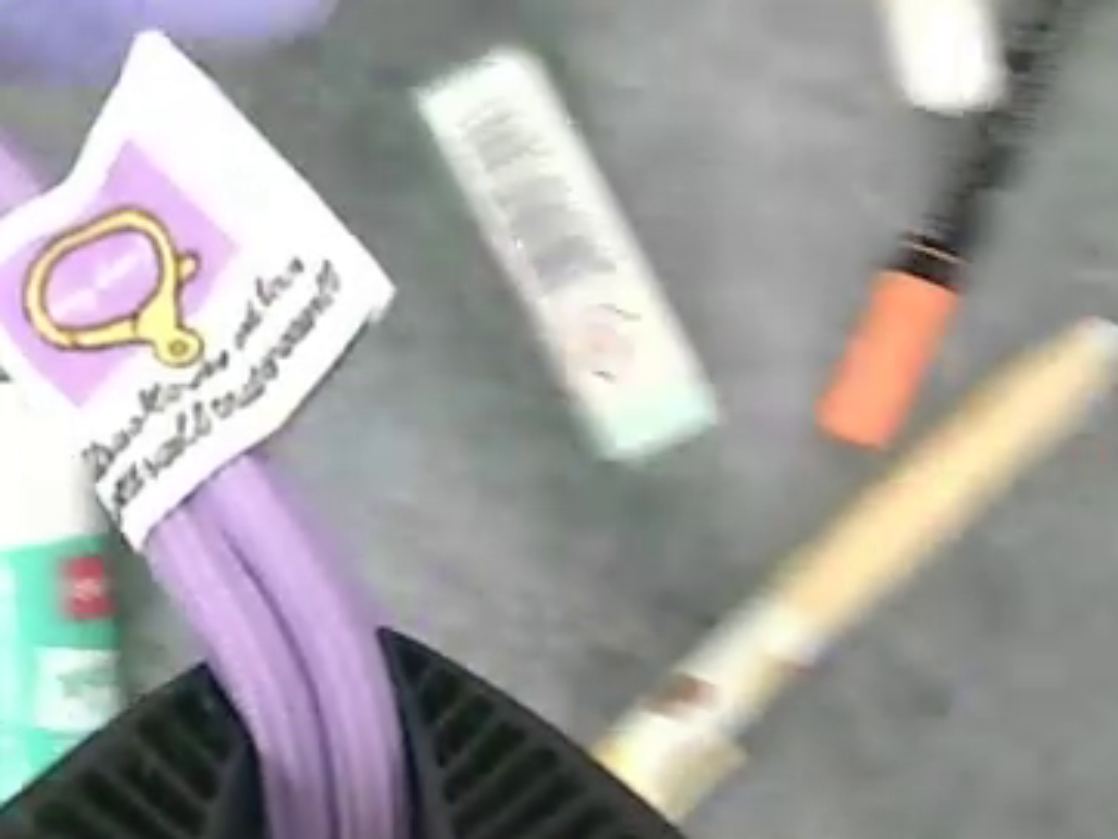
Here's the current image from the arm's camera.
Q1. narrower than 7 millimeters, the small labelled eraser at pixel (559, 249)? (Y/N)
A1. N.

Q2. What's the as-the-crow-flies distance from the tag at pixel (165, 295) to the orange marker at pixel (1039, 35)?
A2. 164 millimeters.

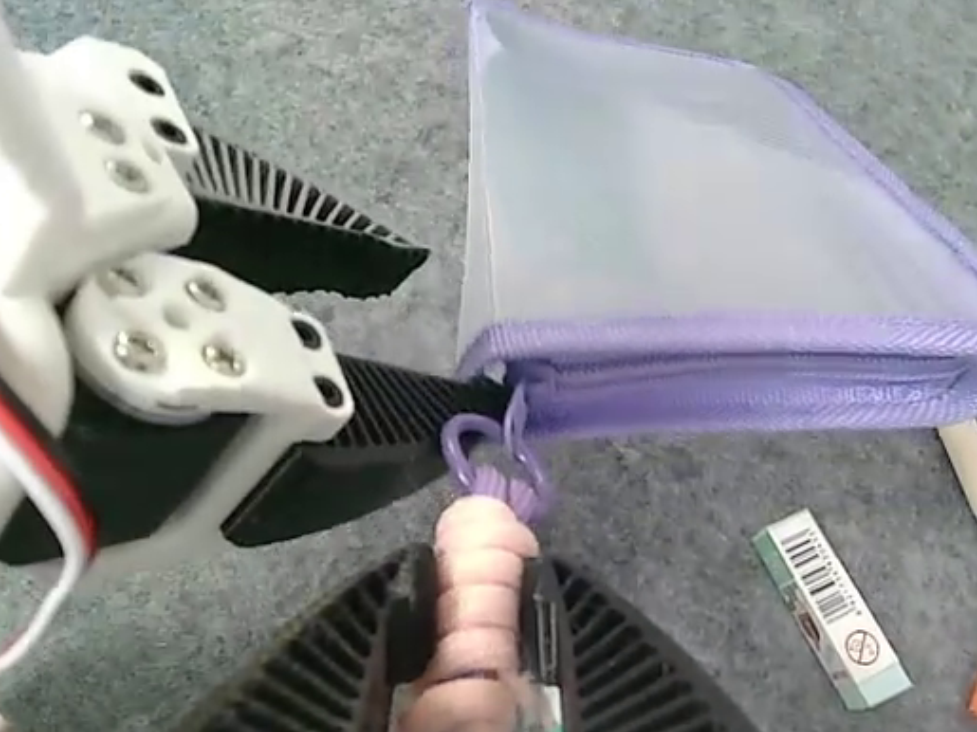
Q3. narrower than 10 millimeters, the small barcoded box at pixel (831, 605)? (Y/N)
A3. N.

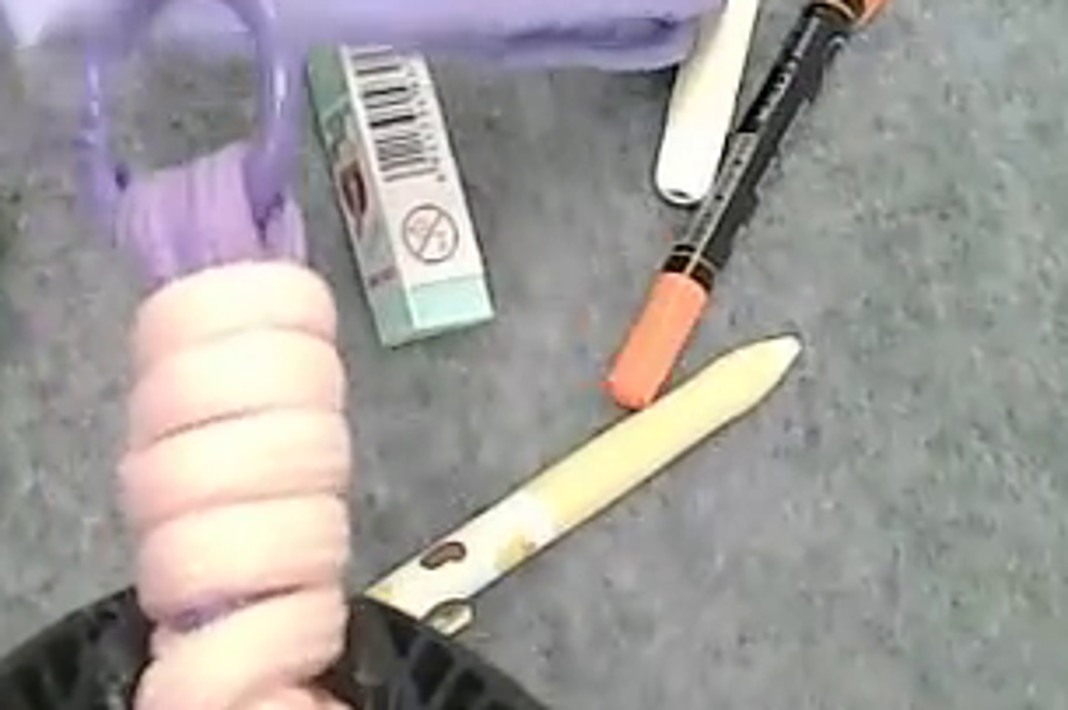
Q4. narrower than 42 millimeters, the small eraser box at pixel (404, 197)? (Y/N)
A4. Y.

